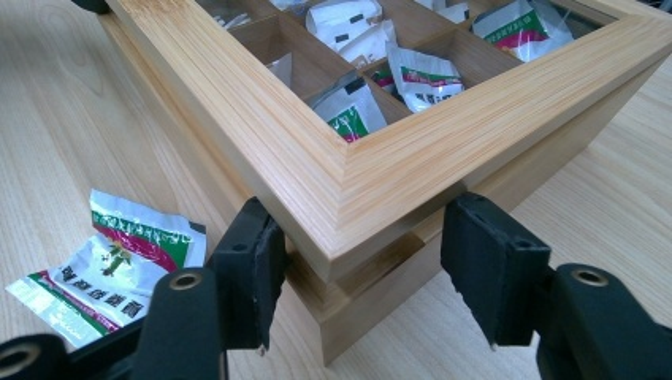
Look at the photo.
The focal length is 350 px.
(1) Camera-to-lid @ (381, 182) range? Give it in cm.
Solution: Close to 8.1 cm.
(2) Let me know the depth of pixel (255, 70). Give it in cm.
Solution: Roughly 10.4 cm from the viewpoint.
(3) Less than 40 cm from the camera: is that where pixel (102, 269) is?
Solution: yes
